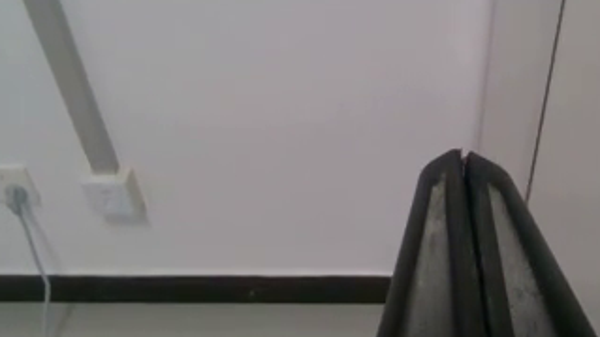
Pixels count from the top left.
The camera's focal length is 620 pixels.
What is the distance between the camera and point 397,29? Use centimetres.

Around 79.6cm

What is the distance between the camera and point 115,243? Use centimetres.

Around 111.4cm

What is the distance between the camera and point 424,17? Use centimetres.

Around 78.1cm

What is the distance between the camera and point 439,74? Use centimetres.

Around 82.8cm

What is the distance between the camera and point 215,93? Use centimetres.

Around 89.6cm

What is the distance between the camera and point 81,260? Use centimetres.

Around 115.2cm

